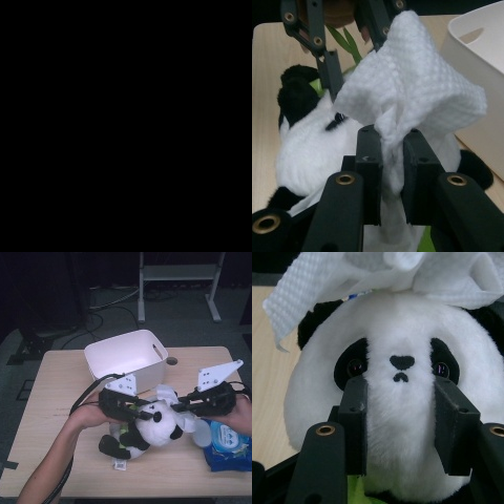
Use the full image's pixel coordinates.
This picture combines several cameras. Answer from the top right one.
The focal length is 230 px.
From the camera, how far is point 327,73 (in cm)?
14.5

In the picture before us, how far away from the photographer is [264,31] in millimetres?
490

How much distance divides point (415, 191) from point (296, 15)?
0.131 metres

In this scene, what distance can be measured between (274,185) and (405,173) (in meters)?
0.270

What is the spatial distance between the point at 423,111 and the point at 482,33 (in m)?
0.405

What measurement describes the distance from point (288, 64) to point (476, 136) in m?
0.361

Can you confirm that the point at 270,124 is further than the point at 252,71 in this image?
No

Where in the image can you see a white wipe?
[409,88]

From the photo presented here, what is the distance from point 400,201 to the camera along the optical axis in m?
0.090

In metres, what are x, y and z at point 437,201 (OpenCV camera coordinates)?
(0.018, 0.022, 0.069)

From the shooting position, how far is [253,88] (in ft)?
1.286

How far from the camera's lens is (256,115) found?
36.1 cm

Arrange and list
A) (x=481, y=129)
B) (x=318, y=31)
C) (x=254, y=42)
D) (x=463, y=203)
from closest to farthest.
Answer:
1. (x=463, y=203)
2. (x=318, y=31)
3. (x=481, y=129)
4. (x=254, y=42)

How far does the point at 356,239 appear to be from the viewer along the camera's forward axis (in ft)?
0.153

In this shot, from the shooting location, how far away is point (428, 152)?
3.07 inches

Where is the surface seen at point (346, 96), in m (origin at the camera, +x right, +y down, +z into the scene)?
(-0.014, -0.013, 0.098)

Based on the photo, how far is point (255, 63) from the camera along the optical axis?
429 millimetres

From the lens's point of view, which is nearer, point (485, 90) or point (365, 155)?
point (365, 155)
